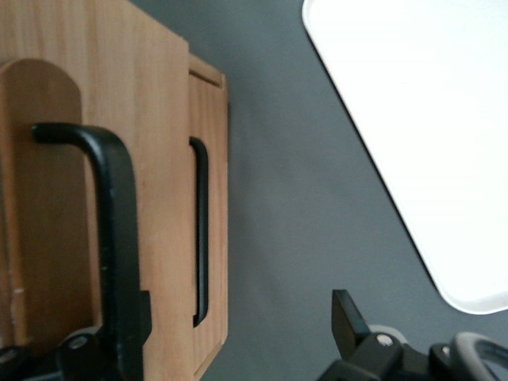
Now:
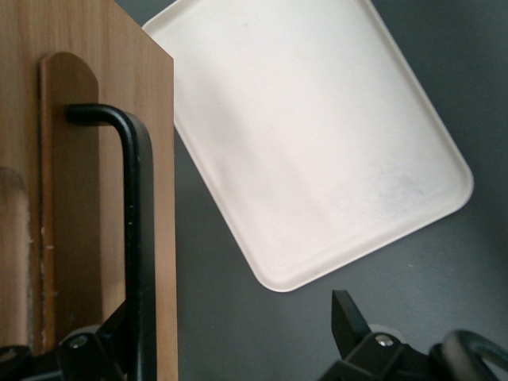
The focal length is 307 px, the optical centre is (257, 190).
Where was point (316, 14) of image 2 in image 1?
out of view
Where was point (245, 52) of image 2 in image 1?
[449, 17]
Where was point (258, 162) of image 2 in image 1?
[452, 158]
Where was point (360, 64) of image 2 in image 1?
out of view
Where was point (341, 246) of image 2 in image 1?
out of view
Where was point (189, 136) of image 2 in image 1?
[361, 124]
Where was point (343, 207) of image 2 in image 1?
out of view
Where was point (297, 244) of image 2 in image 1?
[496, 261]
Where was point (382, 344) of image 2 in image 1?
on the gripper
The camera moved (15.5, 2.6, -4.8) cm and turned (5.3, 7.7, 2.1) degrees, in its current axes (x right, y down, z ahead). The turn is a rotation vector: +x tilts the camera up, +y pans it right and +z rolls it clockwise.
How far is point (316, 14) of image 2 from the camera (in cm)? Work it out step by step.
In image 1: out of view, so can't triangulate
Depth by eye ≈ 36.4 cm
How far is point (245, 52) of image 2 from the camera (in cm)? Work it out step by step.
In image 1: (449, 17)
Lens distortion: small
With the camera's turn undone = (449, 17) rotated by (-5.3, -7.7, -2.1) degrees = (384, 57)
Parallax in x = 384 - 245 = 139 px
Pixels from centre = 384 - 257 = 127 px
Depth = (focal length * move right - pixels from centre * move ahead) / parallax = (307 * 15.5 - 127 * (-4.8)) / 139 = (4758.5 - (-609.6)) / 139 = 5368.1 / 139 = 38.6 cm
